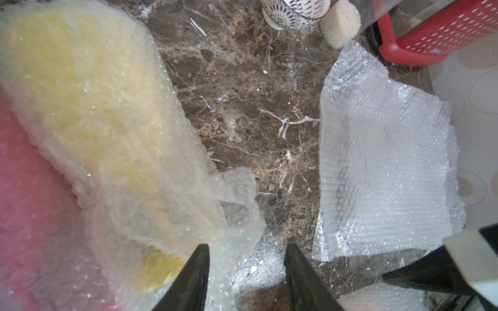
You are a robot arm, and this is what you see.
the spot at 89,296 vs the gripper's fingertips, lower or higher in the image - lower
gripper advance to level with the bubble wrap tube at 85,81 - 0.044 meters
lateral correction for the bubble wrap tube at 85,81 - left 0.092 meters
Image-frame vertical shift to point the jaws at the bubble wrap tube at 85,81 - up
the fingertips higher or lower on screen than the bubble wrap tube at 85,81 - lower
